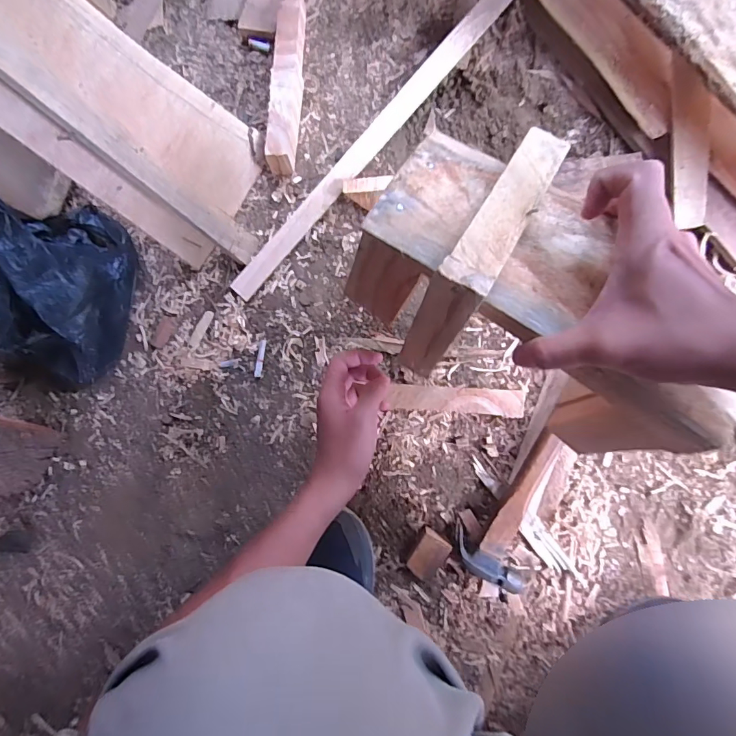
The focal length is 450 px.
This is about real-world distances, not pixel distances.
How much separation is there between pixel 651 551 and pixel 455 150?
0.493 meters

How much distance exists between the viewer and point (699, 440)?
0.969 ft

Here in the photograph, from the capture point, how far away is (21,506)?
0.571m

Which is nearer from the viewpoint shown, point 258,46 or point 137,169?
point 137,169

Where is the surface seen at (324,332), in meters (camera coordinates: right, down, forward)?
(-0.056, -0.043, 0.551)

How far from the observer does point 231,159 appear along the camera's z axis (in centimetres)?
52.5

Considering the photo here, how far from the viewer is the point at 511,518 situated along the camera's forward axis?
517mm

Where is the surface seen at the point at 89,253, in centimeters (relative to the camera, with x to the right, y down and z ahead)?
(-32.8, -13.5, 50.1)

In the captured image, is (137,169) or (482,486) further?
(482,486)

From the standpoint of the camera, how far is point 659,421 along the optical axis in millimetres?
300

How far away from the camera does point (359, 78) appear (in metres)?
0.563

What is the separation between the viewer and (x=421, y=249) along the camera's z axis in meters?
0.310

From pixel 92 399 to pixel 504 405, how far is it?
52.4cm

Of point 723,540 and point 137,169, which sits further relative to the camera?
point 723,540

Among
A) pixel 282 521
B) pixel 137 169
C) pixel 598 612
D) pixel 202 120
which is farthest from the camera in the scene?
pixel 598 612

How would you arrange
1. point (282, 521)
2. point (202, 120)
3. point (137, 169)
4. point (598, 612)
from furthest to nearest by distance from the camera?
point (598, 612), point (202, 120), point (137, 169), point (282, 521)

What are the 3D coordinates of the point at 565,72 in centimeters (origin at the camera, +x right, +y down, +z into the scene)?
(22.9, -34.7, 54.7)

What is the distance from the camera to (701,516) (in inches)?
21.12

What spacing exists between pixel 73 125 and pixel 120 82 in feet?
0.253

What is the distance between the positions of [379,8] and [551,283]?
48.3 cm

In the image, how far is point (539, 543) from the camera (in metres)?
0.531

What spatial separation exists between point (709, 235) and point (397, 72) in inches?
16.14

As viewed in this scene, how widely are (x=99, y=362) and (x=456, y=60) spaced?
22.53 inches
